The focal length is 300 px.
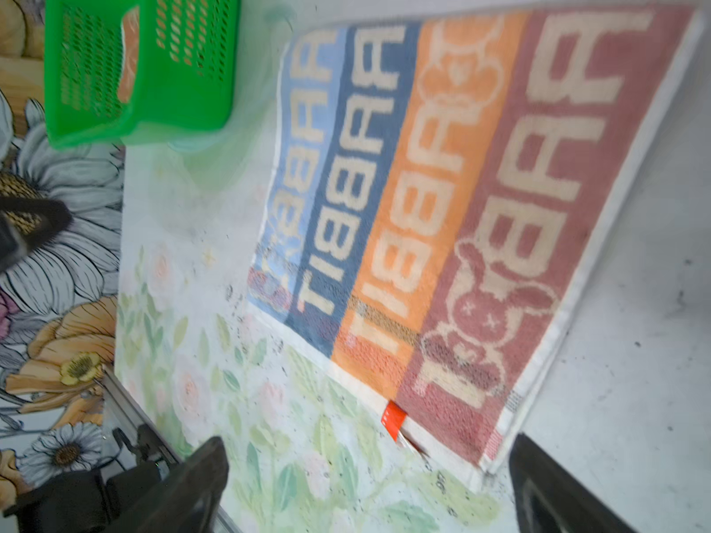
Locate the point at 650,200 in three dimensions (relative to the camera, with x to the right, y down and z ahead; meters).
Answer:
(0.137, -0.028, 0.134)

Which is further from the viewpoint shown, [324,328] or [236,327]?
[236,327]

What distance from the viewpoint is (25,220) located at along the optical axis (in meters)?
0.201

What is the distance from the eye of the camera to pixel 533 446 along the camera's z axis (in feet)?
0.258

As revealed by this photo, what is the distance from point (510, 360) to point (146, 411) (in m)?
0.571

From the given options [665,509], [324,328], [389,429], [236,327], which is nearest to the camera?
[665,509]

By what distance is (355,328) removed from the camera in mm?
228

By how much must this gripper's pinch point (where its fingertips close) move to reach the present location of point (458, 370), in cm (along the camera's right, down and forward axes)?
(6.1, 0.6, 8.9)

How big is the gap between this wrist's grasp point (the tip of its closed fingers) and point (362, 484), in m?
0.176

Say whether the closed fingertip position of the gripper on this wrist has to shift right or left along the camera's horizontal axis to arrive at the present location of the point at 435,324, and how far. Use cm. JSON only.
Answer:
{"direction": "right", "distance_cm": 4.9}

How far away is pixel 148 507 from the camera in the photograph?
0.213ft

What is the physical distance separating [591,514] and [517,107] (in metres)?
0.178

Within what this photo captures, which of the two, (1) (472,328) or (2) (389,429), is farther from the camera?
(2) (389,429)

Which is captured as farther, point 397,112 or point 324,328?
point 324,328

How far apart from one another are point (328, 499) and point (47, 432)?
0.653 meters

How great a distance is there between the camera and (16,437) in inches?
21.42

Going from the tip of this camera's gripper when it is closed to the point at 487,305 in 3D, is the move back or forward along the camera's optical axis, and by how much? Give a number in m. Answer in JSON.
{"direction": "forward", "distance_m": 0.077}

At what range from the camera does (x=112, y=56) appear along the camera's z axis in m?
0.503

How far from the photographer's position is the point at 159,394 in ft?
1.515

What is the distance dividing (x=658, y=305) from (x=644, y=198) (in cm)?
4.7

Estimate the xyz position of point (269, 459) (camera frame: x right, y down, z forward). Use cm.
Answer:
(-8.8, 18.5, 30.2)

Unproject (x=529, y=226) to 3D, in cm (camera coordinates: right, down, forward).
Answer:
(9.7, -2.1, 16.3)

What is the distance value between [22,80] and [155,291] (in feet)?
1.193

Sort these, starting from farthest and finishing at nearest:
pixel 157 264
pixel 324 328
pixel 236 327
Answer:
pixel 157 264
pixel 236 327
pixel 324 328

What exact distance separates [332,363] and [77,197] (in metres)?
0.602

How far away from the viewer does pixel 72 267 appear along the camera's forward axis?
568 mm

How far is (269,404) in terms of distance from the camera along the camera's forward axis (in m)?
0.303
